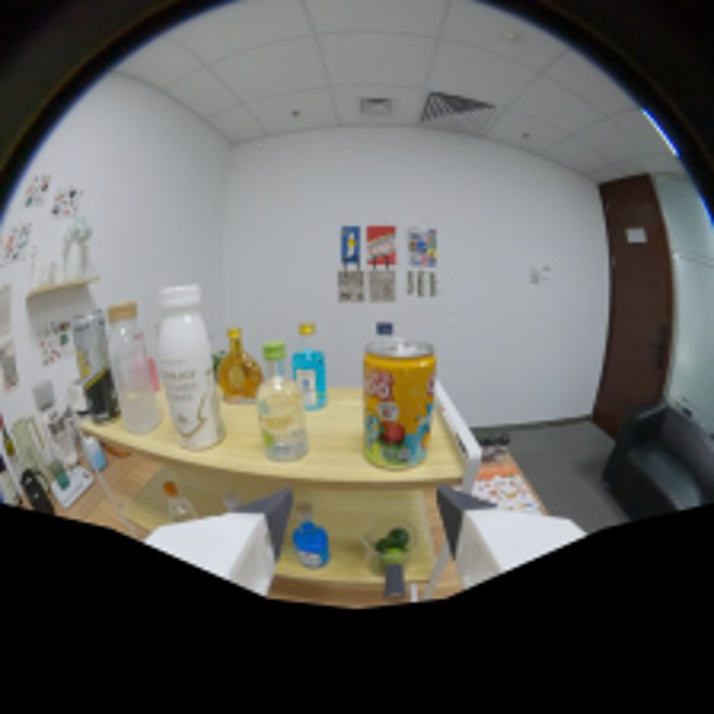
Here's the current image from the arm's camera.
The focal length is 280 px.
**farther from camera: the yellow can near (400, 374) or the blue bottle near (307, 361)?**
blue bottle

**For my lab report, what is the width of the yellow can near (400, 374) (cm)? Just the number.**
4.9

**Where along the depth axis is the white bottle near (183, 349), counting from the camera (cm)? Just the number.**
20.0

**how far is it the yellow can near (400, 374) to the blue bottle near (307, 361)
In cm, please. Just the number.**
14.4

